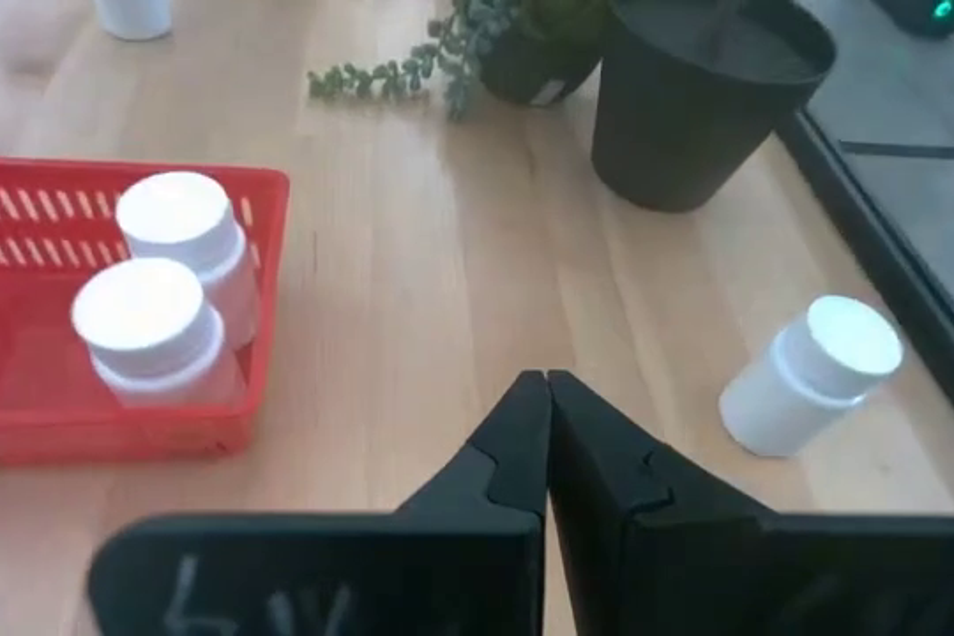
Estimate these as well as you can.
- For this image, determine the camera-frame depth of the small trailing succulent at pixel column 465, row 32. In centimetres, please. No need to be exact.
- Roughly 35 centimetres from the viewpoint.
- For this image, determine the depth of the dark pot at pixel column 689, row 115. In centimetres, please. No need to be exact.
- Roughly 28 centimetres from the viewpoint.
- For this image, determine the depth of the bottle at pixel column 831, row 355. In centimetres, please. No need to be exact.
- Roughly 21 centimetres from the viewpoint.
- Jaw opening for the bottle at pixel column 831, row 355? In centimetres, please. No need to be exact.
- That'd be about 4 centimetres.
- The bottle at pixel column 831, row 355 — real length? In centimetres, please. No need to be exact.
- Probably 8 centimetres.
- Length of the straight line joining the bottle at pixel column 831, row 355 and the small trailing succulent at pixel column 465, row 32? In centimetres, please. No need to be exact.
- Straight line: 27 centimetres.
